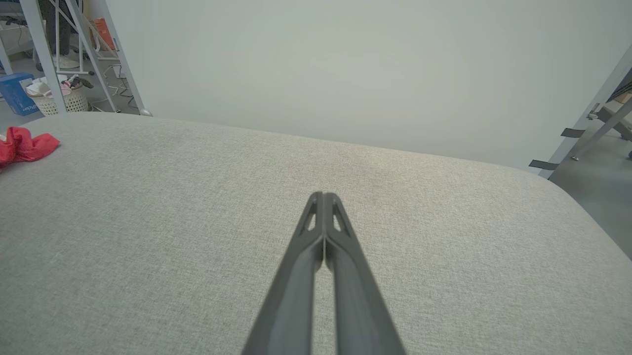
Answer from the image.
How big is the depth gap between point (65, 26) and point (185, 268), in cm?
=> Roughly 154.5 centimetres.
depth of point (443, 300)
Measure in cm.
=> Roughly 22.0 centimetres.
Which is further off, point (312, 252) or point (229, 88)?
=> Point (229, 88).
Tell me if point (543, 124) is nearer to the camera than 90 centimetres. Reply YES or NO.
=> YES.
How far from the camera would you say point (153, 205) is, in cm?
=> Roughly 28.4 centimetres.
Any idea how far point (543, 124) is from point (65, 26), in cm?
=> Roughly 296.5 centimetres.
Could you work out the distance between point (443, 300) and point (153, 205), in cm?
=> Roughly 32.6 centimetres.
